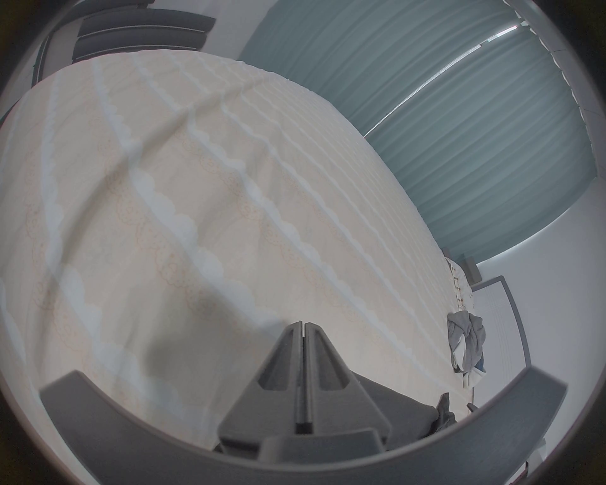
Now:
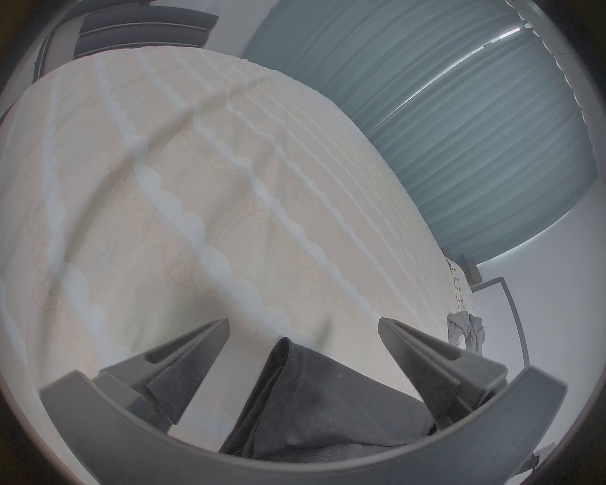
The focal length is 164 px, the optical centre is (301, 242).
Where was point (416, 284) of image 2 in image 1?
[414, 284]
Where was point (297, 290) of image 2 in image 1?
[290, 290]
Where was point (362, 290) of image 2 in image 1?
[358, 290]
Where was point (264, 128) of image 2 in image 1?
[259, 129]
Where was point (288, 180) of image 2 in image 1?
[283, 181]
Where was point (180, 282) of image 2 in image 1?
[172, 283]
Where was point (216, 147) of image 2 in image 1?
[210, 149]
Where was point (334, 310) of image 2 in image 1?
[328, 311]
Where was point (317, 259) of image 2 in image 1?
[311, 259]
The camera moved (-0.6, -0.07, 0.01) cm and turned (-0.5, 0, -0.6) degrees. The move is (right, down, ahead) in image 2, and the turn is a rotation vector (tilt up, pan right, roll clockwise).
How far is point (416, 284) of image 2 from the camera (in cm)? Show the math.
Match in image 1: (414, 284)
Lens distortion: too large to triangulate
Depth ≈ 32.4 cm
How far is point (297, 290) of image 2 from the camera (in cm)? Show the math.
Match in image 1: (290, 290)
Lens distortion: small
With the camera's turn undone = (290, 290) rotated by (0.5, 0, 0.6) degrees = (290, 288)
Shift in x = 290 − 297 = -7 px, too small to triangulate
Depth ≈ 13.1 cm
